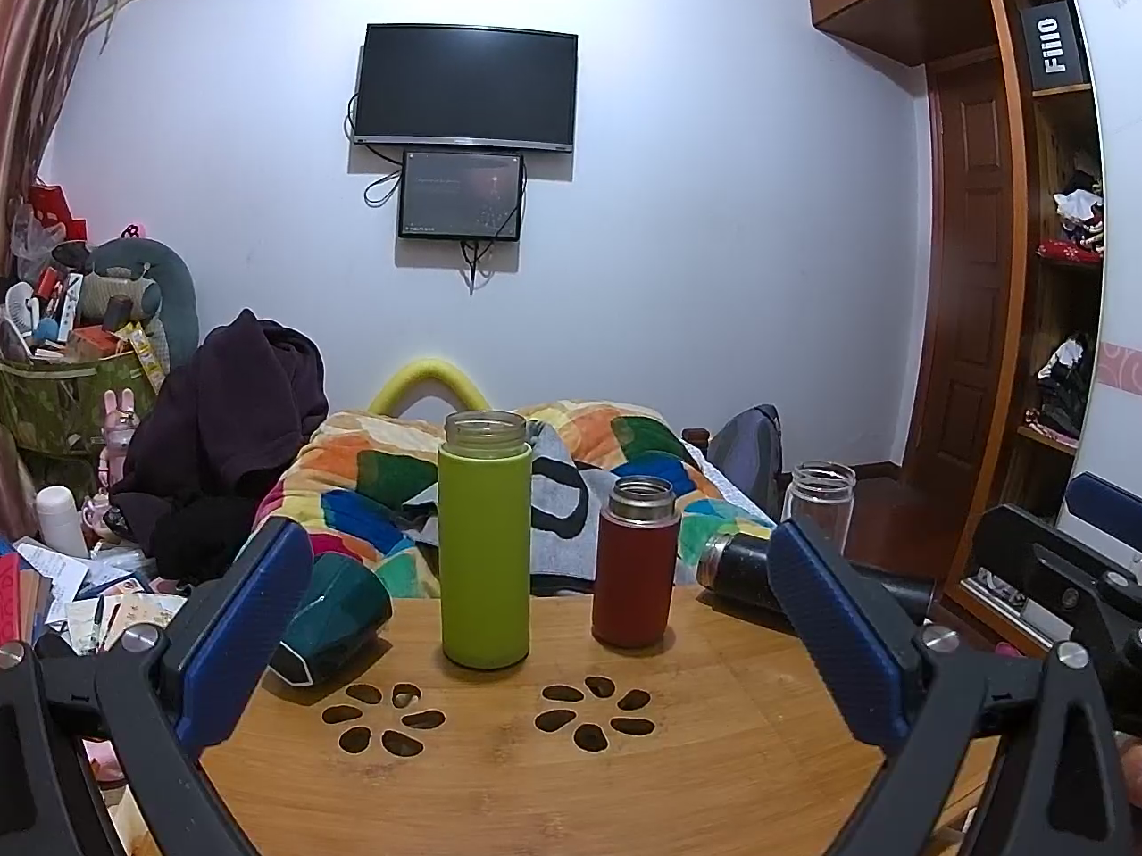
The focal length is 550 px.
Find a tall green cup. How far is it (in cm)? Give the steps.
Position in the image: (484, 548)
Endpoints: (439, 540), (530, 540)
Size in pixels = 530 − 439 = 91 px
Real size ≈ 6.1 cm
Depth = focal length × real size ÷ size in pixels = 550 × 6.1 ÷ 91 = 36.9 cm
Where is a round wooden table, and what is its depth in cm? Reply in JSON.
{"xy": [542, 816], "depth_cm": 21.5}
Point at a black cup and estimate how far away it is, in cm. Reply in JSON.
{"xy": [738, 570], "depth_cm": 42.1}
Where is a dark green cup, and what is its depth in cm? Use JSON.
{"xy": [332, 615], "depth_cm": 31.6}
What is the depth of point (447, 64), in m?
1.640
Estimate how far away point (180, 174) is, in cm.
159.4
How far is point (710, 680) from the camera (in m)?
0.334
